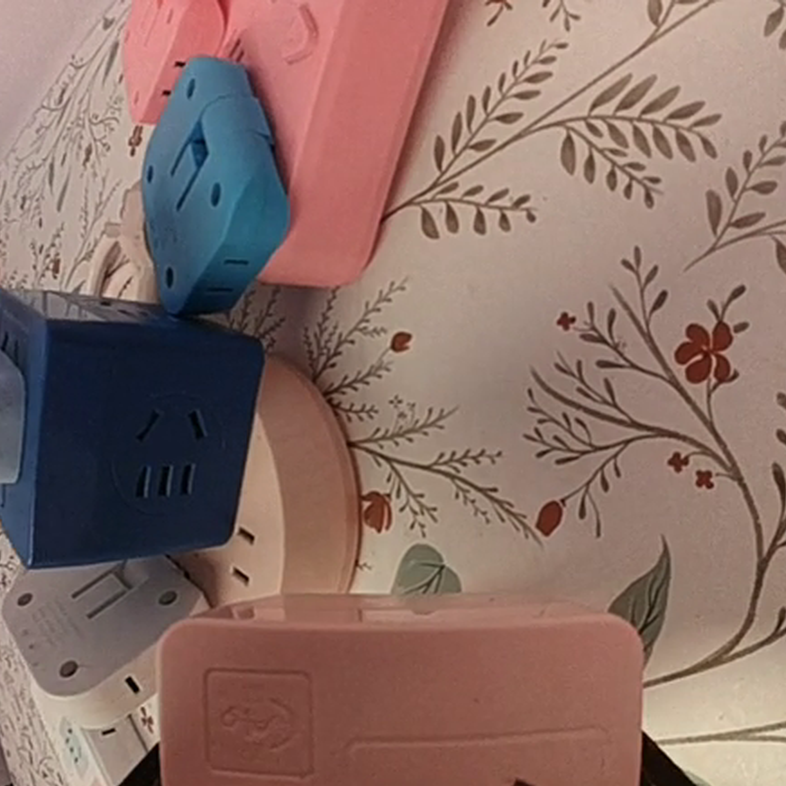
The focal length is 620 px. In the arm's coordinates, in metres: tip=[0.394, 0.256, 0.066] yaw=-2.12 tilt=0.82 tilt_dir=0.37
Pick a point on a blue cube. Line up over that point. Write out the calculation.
Blue cube: at (141, 395)
Where the gripper would land: (555, 650)
Error right in the image ≈ -0.067 m
Error up in the image ≈ 0.062 m
Image right, in the arm's axes = (cos(yaw), sin(yaw)) = (cos(-2.12), sin(-2.12)) = (-0.522, -0.853)
Image up, in the arm's axes = (-sin(yaw), cos(yaw)) = (0.853, -0.522)
Move = error right × image right + error up × image up = -0.067 × (-0.522, -0.853) + 0.062 × (0.853, -0.522) = (0.088, 0.025) m
Target = tip + move = (0.394, 0.256) + (0.088, 0.025) = (0.482, 0.281) m
Distance to move = √(0.088² + 0.025²) = 0.091 m
Lined up before moving (within 0.02 m)? 0.091 ≥ 0.02, so no
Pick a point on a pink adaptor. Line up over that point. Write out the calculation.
Pink adaptor: at (345, 729)
Where the gripper would land: (555, 650)
Error right in the image ≈ 0.013 m (as if seen from straight overhead; perspective puts the point's pixel left of the landing spot)
Error up in the image ≈ 0.016 m (as if seen from straight overhead; perspective puts the point's pixel below the landing spot)
Image right, in the arm's axes = (cos(yaw), sin(yaw)) = (cos(-2.12), sin(-2.12)) = (-0.522, -0.853)
Image up, in the arm's axes = (-sin(yaw), cos(yaw)) = (0.853, -0.522)
Move = error right × image right + error up × image up = 0.013 × (-0.522, -0.853) + 0.016 × (0.853, -0.522) = (0.007, -0.019) m
Target = tip + move = (0.394, 0.256) + (0.007, -0.019) = (0.401, 0.237) m
Distance to move = √(0.007² + (-0.019)²) = 0.02025 m
Lined up before moving (within 0.02 m)? 0.02025 ≥ 0.02, so no
